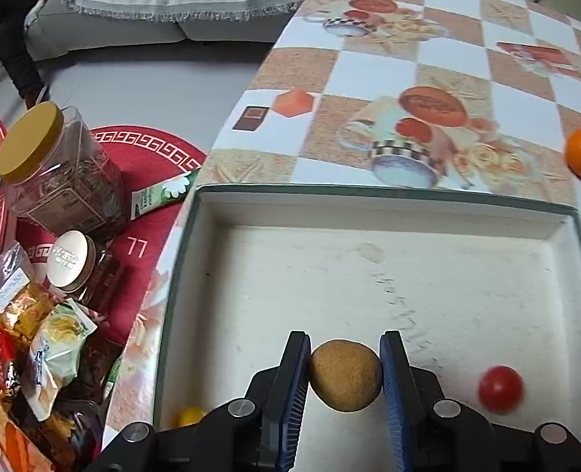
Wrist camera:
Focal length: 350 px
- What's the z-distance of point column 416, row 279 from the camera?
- 173 mm
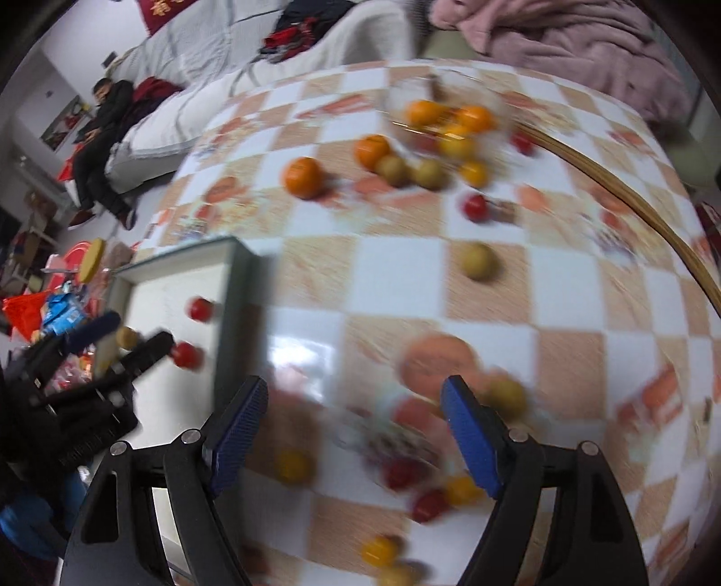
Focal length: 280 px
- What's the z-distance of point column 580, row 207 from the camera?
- 173 mm
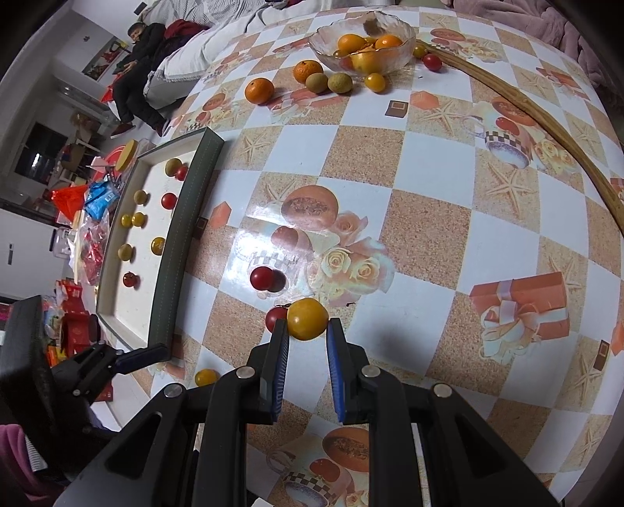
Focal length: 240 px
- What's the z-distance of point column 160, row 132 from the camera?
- 1515 mm
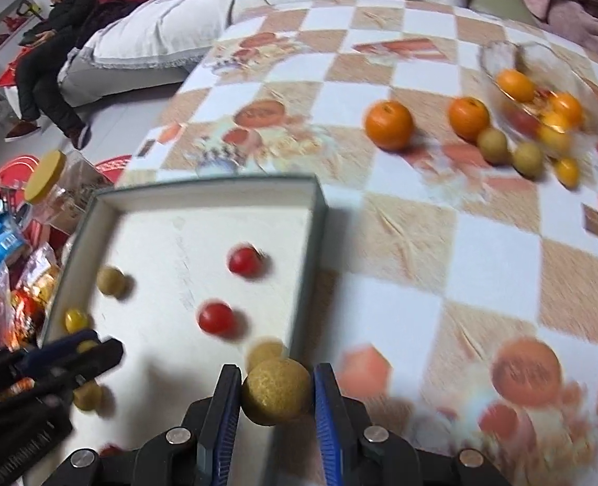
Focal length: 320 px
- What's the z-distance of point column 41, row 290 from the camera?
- 426 mm
